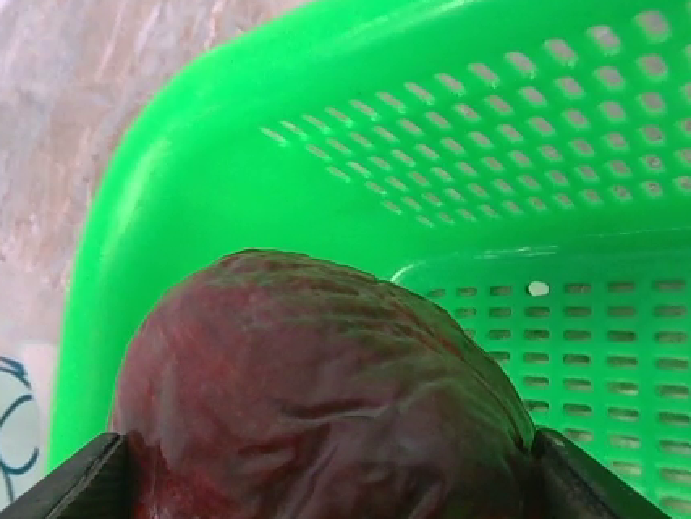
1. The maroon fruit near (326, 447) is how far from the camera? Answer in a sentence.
The z-distance from the camera to the maroon fruit near (326, 447) is 76mm.
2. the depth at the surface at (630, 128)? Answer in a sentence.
The distance between the lens and the surface at (630, 128) is 126mm.
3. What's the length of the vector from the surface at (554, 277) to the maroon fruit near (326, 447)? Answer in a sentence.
The estimated distance from the maroon fruit near (326, 447) to the surface at (554, 277) is 125mm.
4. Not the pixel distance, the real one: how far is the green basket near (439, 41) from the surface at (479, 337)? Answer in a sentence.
The real-world distance between the green basket near (439, 41) and the surface at (479, 337) is approximately 108mm.
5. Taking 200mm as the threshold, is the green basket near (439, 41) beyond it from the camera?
no
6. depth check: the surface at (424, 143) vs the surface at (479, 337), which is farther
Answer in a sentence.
Out of the surface at (424, 143) and the surface at (479, 337), the one further from the camera is the surface at (479, 337).
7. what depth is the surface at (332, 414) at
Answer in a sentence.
The surface at (332, 414) lies at roughly 79mm from the camera.
